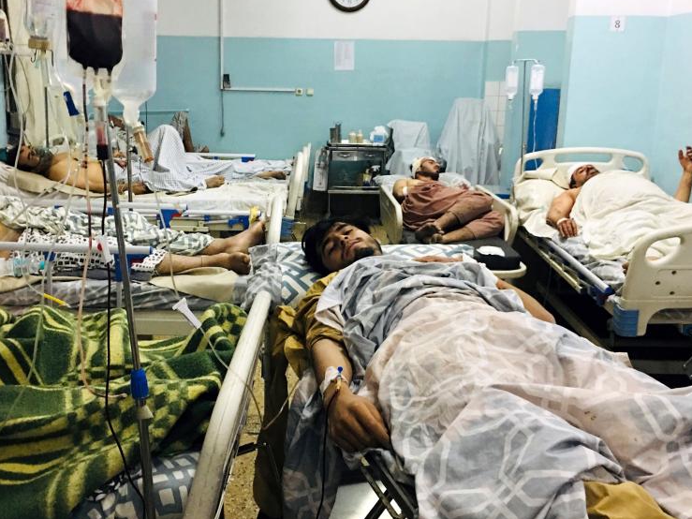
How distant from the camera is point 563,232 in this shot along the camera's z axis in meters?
3.68

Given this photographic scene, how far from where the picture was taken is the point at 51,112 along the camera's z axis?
4746 mm

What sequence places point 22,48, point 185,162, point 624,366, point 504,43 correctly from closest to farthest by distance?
point 624,366
point 22,48
point 185,162
point 504,43

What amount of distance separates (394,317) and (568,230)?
208 cm

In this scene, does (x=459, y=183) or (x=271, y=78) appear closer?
(x=459, y=183)

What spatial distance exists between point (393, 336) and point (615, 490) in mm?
728

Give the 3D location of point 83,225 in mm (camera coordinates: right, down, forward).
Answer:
(-1257, -164, 3221)

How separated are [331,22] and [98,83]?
579 centimetres

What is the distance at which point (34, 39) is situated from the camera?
1.48 meters

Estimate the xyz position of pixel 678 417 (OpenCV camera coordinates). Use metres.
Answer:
(0.63, 0.30, 1.29)

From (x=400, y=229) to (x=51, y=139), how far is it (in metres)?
2.48

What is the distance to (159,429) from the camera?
50.4 inches

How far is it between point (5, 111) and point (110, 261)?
13.8 ft

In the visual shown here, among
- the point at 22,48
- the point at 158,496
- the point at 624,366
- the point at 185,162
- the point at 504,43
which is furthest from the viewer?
the point at 504,43

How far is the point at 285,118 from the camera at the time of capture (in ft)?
21.7

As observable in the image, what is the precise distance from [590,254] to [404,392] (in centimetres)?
209

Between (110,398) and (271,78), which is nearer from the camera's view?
(110,398)

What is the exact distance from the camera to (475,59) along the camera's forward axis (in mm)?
6582

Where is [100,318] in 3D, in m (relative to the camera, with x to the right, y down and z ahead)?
(-0.67, 0.16, 1.84)

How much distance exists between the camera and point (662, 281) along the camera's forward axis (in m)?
2.77

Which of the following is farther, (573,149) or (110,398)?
(573,149)

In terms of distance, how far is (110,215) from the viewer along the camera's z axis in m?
3.10

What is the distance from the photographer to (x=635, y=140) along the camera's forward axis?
4.70m
